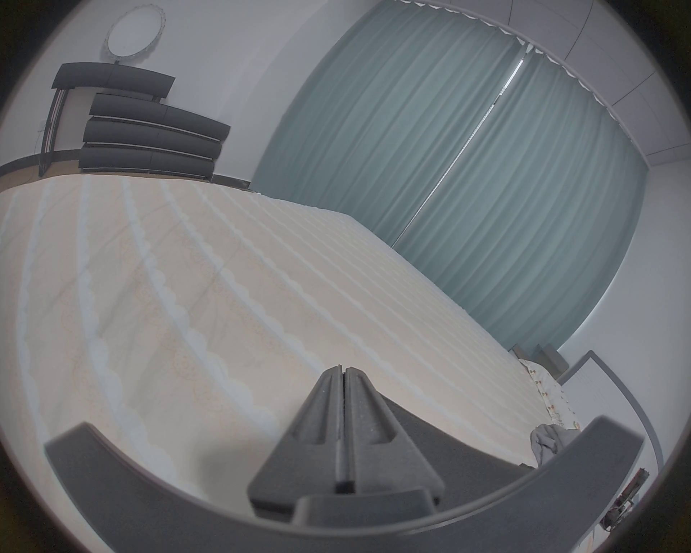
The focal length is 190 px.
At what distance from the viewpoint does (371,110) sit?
1.194 m

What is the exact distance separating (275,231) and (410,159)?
1.280 meters

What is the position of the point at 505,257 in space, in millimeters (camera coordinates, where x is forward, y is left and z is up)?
(1060, -1137, 132)

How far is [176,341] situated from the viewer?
114 mm

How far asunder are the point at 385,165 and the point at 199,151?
1554mm

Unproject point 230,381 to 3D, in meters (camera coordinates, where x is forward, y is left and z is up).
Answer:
(0.120, 0.089, -0.081)

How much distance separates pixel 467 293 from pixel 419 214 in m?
0.686

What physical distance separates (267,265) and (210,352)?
0.520 feet

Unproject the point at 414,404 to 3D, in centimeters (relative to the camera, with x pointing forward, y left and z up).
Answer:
(20.3, -9.0, -16.5)

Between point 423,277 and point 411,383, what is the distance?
80.3 centimetres

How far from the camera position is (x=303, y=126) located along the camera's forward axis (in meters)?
1.453

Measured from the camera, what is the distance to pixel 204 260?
0.196m

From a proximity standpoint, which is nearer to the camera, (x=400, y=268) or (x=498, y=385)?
(x=498, y=385)

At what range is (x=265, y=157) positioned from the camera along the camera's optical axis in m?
1.699

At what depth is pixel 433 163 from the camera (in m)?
1.129

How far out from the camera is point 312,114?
1.390 m

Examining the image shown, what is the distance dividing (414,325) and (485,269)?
1.146m

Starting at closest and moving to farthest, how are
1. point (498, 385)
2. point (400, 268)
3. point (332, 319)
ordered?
point (332, 319) → point (498, 385) → point (400, 268)

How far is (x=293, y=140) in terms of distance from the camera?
1.526 metres

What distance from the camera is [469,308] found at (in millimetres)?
1231

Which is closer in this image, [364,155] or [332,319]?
[332,319]

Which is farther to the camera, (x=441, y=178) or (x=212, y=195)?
(x=441, y=178)

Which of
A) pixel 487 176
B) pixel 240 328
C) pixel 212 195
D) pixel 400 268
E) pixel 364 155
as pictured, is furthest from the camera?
pixel 364 155
